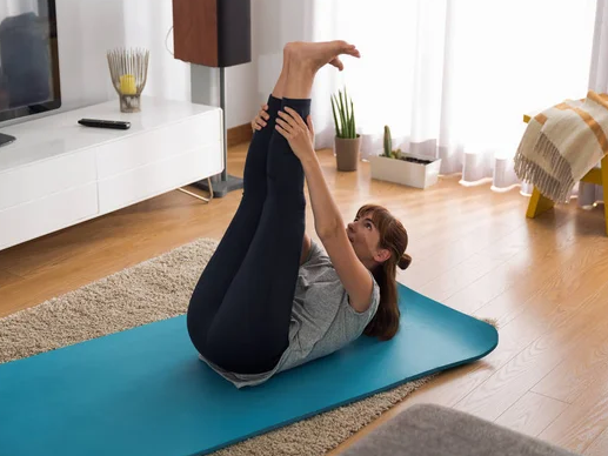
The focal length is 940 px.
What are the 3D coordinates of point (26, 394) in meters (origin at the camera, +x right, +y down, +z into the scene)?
(-0.77, 0.46, 2.60)

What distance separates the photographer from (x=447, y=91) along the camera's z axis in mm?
4508

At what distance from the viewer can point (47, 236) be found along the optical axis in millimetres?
3854

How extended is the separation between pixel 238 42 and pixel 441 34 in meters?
1.04

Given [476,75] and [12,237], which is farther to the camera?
[476,75]

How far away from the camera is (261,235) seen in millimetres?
2444

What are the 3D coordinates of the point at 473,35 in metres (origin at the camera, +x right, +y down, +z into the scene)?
(0.78, -0.89, 4.39)

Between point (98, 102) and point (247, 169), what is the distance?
6.55ft

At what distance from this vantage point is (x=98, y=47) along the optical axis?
4270 millimetres

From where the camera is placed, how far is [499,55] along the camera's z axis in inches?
172

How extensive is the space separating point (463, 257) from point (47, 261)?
5.29 ft

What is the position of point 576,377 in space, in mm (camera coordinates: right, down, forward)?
(809, 444, 2813)

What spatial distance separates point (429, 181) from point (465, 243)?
753mm

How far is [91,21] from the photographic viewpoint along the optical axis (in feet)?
13.8

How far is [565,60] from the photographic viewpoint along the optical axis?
13.8 ft

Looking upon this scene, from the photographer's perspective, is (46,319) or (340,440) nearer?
(340,440)

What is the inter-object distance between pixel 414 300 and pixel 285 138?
1016mm

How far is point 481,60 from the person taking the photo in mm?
4413

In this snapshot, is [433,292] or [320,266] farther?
[433,292]

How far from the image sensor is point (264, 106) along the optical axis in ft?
8.31

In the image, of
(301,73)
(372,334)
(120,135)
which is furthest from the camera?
(120,135)

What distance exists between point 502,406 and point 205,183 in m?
2.16

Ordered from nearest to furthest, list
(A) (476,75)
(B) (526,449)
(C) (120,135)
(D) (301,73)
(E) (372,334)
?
(B) (526,449)
(D) (301,73)
(E) (372,334)
(C) (120,135)
(A) (476,75)
